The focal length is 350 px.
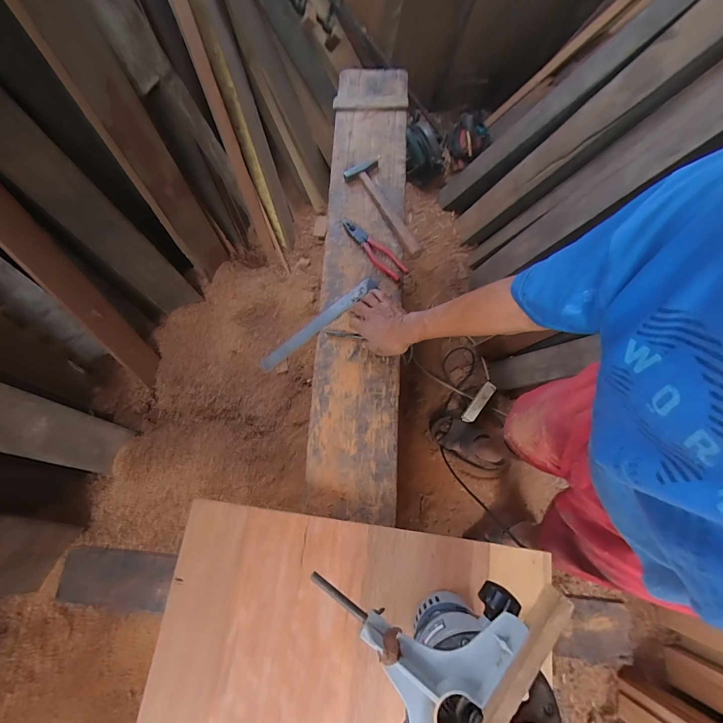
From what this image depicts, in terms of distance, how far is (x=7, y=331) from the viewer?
0.66 m

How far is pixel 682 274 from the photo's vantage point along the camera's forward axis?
0.754 ft

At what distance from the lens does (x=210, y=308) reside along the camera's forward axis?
1.10 metres

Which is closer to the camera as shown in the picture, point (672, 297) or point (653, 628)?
point (672, 297)

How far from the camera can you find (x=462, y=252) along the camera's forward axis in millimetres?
1468

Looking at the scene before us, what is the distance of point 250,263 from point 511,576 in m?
1.10

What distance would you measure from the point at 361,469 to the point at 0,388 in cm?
64.7

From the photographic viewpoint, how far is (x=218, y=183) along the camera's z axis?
41.75 inches

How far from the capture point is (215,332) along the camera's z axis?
1.08m

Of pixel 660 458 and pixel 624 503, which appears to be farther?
pixel 624 503

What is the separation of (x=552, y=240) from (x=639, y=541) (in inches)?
34.32

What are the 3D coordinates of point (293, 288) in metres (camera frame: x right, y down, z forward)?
(-0.222, -0.240, 1.153)

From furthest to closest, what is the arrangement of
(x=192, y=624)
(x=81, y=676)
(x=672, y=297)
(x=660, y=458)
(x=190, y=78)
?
(x=190, y=78), (x=81, y=676), (x=192, y=624), (x=660, y=458), (x=672, y=297)

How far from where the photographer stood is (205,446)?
3.068 feet

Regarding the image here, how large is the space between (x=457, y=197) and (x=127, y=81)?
1.18 meters

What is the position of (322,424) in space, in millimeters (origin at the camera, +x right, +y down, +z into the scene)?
(-80, 127, 711)

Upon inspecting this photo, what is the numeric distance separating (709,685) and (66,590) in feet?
5.60

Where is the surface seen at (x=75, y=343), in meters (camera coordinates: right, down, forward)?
(-0.646, -0.040, 0.792)

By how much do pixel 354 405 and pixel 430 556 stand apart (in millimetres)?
300

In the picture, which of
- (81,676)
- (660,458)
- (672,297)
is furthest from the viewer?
(81,676)

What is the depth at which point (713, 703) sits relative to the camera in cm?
103.3

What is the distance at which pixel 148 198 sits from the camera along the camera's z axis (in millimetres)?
855
